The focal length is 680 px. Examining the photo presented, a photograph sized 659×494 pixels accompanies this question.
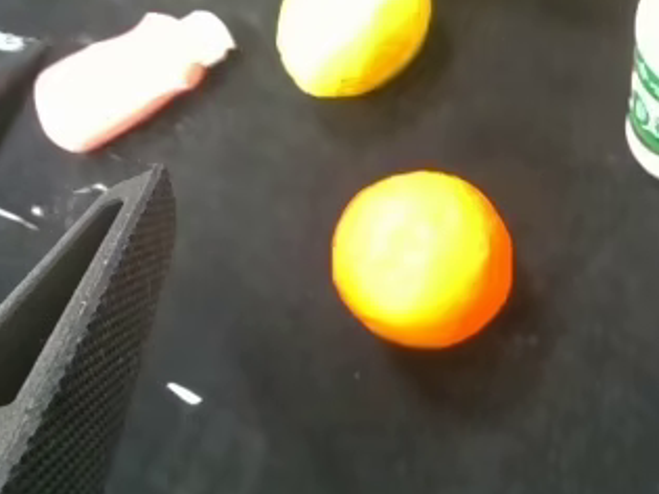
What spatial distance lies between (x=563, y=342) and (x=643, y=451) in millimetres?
52

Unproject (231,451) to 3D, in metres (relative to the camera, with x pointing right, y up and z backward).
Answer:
(-0.047, -0.098, -0.332)

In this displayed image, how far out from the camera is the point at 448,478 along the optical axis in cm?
29.2

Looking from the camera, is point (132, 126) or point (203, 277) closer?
point (203, 277)

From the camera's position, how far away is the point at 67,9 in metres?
0.447

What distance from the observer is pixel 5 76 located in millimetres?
432

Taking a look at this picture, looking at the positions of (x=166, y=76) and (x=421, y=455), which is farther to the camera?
(x=166, y=76)

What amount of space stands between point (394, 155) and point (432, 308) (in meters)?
0.112

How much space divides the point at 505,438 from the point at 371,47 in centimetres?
18.5

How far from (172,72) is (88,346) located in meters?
0.306

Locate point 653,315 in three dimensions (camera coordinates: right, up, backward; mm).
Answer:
(136, -28, -276)

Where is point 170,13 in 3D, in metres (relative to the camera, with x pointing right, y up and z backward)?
(-0.096, 0.142, -0.415)

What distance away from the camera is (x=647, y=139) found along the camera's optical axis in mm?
264

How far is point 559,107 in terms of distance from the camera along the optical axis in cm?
31.1

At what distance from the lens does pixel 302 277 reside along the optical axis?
34.0cm

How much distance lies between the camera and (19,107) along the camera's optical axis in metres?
0.441

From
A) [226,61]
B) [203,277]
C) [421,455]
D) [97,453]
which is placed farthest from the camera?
[226,61]

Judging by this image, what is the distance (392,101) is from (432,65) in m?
0.027

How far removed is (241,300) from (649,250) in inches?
7.67

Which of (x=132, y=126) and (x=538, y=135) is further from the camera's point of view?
(x=132, y=126)

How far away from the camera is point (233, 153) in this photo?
0.373 meters

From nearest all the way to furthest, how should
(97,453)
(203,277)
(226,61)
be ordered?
(97,453)
(203,277)
(226,61)

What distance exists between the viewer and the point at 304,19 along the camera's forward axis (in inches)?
12.64
